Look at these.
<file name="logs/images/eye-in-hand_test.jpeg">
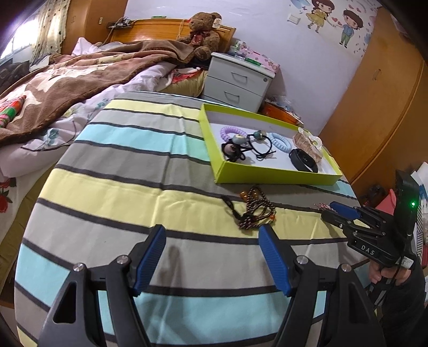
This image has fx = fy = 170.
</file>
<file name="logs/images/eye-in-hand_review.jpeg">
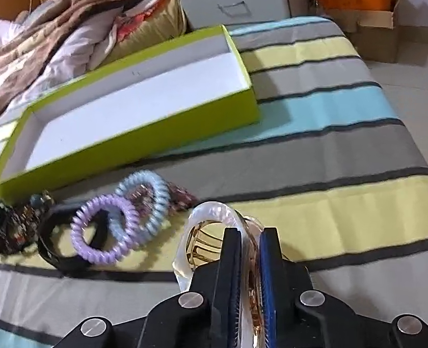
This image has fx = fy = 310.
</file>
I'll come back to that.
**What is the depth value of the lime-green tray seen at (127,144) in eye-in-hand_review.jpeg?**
Roughly 9.6 inches.

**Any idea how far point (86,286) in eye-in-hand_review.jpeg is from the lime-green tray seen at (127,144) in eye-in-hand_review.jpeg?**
Roughly 4.5 inches.

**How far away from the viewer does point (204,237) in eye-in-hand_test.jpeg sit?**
Roughly 5.8 inches.

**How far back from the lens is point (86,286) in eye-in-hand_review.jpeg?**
Roughly 7.5 inches.

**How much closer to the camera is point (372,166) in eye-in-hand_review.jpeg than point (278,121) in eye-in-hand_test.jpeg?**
5.2 inches.

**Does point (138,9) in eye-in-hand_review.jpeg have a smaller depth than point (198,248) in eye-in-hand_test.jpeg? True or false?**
False.

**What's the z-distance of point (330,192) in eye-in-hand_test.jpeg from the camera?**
Roughly 10.4 inches.

